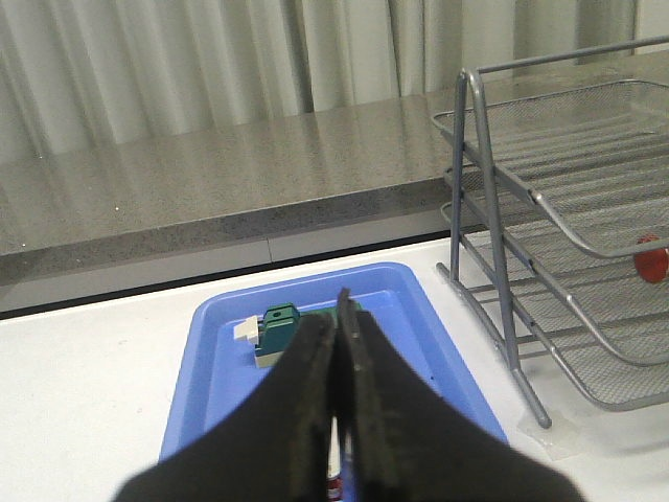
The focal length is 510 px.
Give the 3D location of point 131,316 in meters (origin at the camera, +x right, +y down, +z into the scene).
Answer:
(-0.264, 0.115, 0.667)

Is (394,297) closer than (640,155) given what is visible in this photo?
No

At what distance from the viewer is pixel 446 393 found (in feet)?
1.475

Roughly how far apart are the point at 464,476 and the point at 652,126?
0.620 m

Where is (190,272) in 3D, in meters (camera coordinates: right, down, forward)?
(-0.203, 0.062, 0.720)

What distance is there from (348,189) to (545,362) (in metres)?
0.339

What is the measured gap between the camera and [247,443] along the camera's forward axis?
69mm

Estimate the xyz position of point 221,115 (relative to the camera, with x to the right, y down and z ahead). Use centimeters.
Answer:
(-26.6, -26.1, 119.5)

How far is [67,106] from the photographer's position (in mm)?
1157

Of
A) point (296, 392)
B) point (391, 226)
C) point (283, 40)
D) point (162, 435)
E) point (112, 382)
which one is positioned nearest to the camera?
point (296, 392)

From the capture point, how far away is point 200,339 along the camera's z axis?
0.555m

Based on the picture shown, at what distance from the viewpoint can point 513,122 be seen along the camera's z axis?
2.037ft

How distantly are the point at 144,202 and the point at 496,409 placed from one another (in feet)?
1.920

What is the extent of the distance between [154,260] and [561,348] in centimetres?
51.5

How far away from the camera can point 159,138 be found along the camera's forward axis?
1201 mm

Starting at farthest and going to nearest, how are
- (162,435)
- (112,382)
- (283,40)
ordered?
(283,40) > (112,382) > (162,435)

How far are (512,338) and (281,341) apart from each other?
22.2 centimetres

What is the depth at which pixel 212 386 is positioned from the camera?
516mm

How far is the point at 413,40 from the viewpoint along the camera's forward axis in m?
1.138

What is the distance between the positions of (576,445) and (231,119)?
3.247 ft

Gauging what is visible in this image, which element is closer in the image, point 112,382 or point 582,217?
point 582,217

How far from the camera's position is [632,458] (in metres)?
0.379

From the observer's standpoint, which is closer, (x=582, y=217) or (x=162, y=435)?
(x=582, y=217)
